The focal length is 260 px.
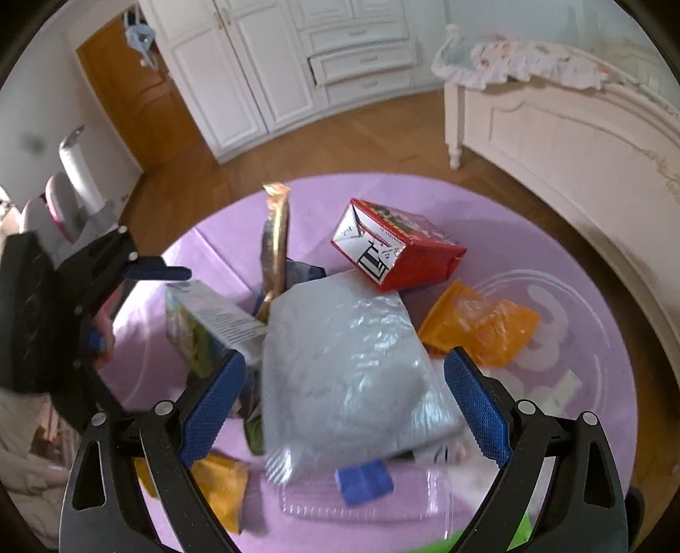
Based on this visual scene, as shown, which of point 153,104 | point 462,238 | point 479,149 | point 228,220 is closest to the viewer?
point 462,238

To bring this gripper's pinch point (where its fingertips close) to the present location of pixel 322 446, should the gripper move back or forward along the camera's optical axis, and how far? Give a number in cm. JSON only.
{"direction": "back", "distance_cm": 3.0}

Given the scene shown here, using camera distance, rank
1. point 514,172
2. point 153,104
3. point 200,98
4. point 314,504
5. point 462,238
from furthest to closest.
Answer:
point 153,104, point 200,98, point 514,172, point 462,238, point 314,504

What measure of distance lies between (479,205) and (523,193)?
106.8cm

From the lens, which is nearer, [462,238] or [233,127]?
[462,238]

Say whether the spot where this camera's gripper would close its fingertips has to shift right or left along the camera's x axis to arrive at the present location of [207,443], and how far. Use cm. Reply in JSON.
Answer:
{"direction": "left", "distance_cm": 4.6}

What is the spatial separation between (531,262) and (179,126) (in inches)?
125.16

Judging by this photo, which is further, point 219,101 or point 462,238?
point 219,101

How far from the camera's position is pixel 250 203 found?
30.6 cm

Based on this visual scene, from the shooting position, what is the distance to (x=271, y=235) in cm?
17.0

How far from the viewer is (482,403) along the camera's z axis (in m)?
0.075

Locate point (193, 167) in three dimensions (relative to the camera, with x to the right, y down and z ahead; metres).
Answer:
(-1.302, -1.019, 1.888)

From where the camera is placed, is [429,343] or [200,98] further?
[200,98]

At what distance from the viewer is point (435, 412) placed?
112 mm

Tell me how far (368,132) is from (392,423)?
173.8cm

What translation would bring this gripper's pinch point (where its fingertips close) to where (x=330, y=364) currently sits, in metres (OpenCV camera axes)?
(-0.006, 0.002, -0.009)

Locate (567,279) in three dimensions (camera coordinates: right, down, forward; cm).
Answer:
(19.4, -0.4, 16.3)

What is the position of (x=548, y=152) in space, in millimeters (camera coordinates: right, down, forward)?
(698, -439, 597)

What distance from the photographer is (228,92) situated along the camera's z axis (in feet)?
4.369

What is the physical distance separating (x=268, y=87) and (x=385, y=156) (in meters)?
1.027

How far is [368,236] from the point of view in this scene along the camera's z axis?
5.72 inches

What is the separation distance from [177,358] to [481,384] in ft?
0.818

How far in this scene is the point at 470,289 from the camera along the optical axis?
172 mm

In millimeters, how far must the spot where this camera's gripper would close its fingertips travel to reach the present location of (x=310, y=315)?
27

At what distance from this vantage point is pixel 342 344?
0.127m

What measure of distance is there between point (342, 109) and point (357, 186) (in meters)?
1.959

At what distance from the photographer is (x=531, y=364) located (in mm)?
144
